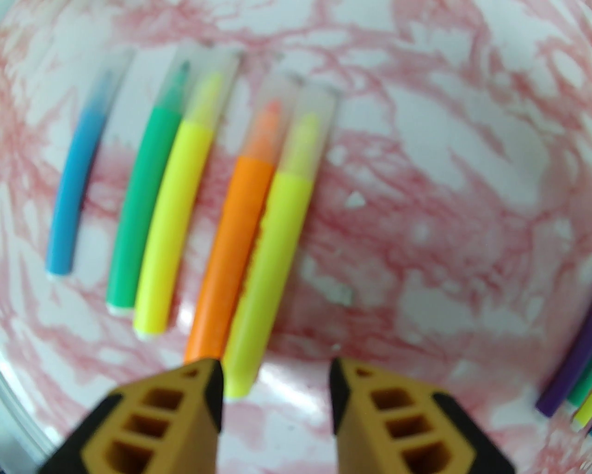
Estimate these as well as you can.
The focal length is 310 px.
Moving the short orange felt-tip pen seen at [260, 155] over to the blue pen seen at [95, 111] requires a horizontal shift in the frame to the left.
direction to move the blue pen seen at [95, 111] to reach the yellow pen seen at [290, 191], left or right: right
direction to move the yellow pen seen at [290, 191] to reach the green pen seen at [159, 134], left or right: left
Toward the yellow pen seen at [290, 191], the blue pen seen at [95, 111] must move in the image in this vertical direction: down.
